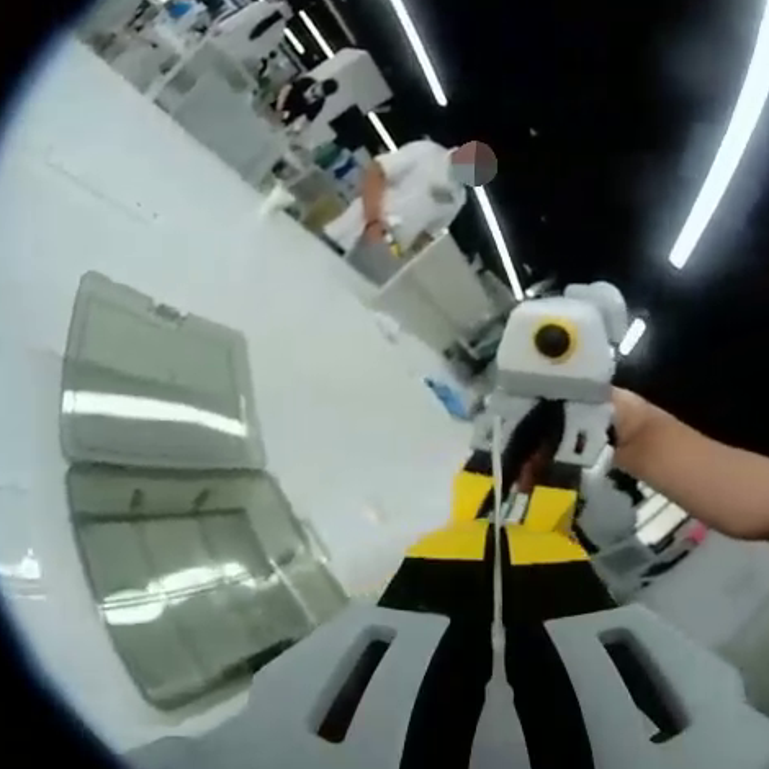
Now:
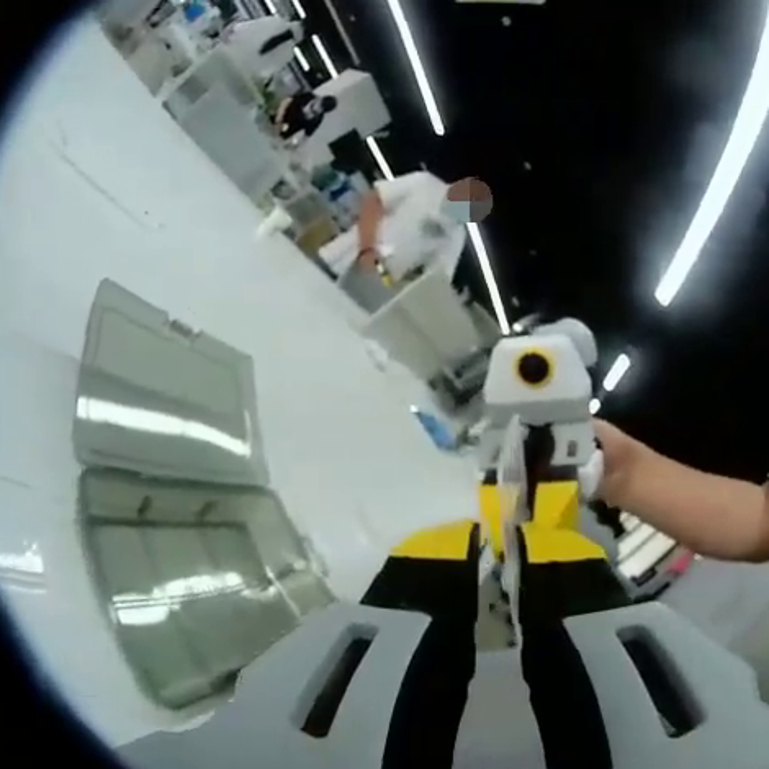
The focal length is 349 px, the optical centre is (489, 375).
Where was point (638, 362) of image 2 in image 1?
[653, 326]
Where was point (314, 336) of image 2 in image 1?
[321, 311]
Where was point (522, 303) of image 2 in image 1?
[535, 270]
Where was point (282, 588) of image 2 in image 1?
[283, 575]
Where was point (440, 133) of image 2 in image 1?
[443, 103]
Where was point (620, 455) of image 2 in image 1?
[637, 428]
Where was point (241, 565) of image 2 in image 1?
[240, 554]
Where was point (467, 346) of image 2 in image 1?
[480, 314]
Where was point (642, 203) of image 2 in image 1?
[652, 167]
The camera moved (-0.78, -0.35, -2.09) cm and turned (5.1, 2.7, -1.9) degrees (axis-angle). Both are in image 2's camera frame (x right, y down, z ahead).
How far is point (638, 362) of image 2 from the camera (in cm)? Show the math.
Match in image 1: (653, 326)
Lens distortion: too large to triangulate
Depth ≈ 411.4 cm
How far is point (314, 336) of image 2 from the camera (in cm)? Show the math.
Match in image 1: (321, 311)
Lens distortion: too large to triangulate
Depth ≈ 70.3 cm
